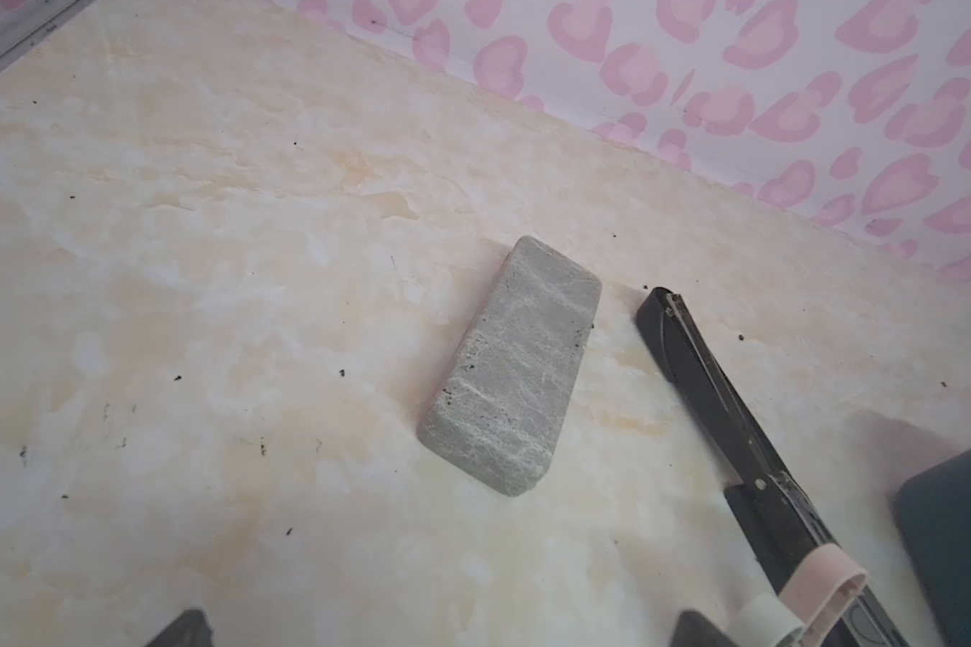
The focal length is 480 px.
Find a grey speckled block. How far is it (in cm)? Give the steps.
Location: (494, 415)
Opposite edges: (463, 337), (570, 392)
Apparent span = √((570 - 463)² + (392 - 337)²) = 120 px
Physical span ≈ 6.6 cm
Distance from the camera = focal length · physical span / apparent span = 480 · 6.6 / 120 = 26.4 cm
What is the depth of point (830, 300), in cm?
48.7
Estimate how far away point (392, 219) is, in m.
0.350
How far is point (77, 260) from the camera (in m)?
0.257
